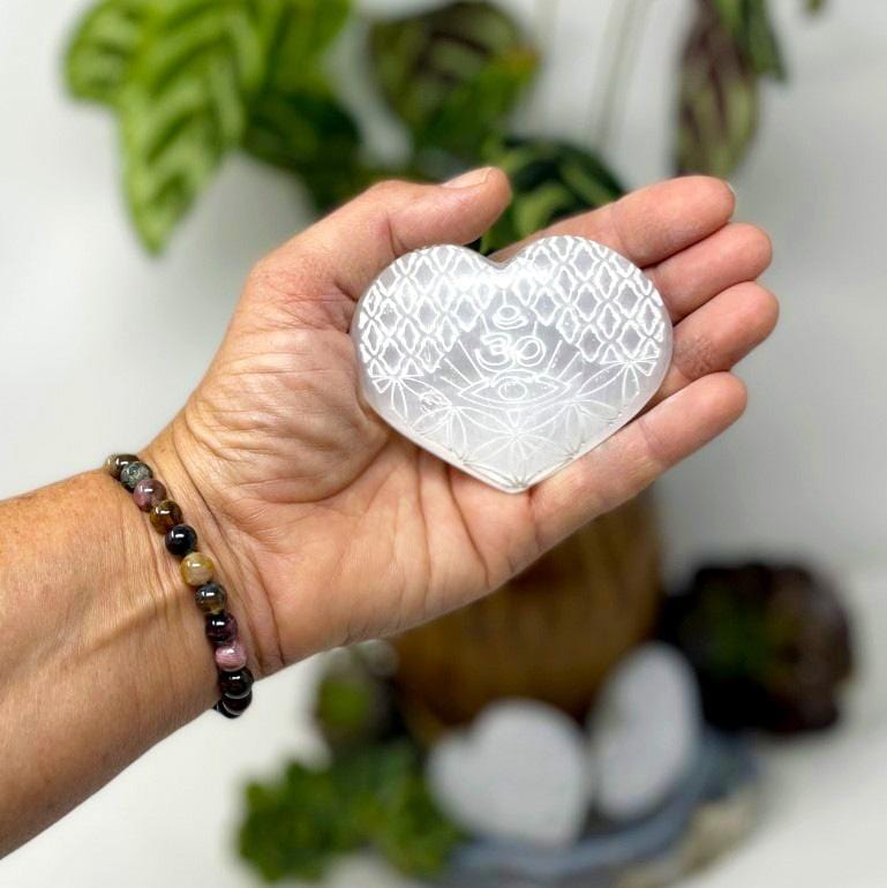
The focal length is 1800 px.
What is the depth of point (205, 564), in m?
0.51
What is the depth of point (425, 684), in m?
0.72
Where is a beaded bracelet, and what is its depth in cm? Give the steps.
Location: (193, 578)
Edges: (130, 453), (250, 702)
Apparent span = √((250 - 130)² + (702 - 453)²) = 276 px
Real span ≈ 7.8 cm
Distance from the camera = focal length × real span / apparent span = 1800 × 7.8 / 276 = 50.9 cm
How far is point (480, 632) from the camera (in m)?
0.68
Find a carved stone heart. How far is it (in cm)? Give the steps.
Location: (511, 354)
Edges: (359, 363), (670, 345)
Apparent span = √((670 - 359)² + (363 - 345)²) = 312 px
Real span ≈ 8.9 cm
Distance from the camera = focal length × real span / apparent span = 1800 × 8.9 / 312 = 51.3 cm
